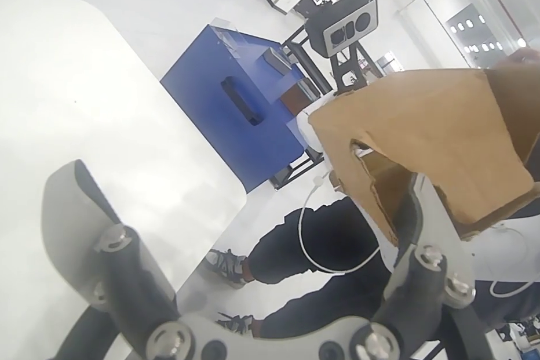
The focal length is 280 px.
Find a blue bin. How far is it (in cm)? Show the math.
Position in the image: (222, 88)
Endpoints: (197, 36), (296, 159)
Size in pixels = sqrt((296 - 197)**2 + (159 - 36)**2) = 158 px
True size ~ 40.4 cm
Distance = focal length * true size / size in pixels = 280 * 40.4 / 158 = 71.6 cm
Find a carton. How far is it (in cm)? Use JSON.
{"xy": [425, 130], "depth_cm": 12.5}
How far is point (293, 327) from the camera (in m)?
0.896
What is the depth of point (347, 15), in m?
0.259
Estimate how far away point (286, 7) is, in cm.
634.4
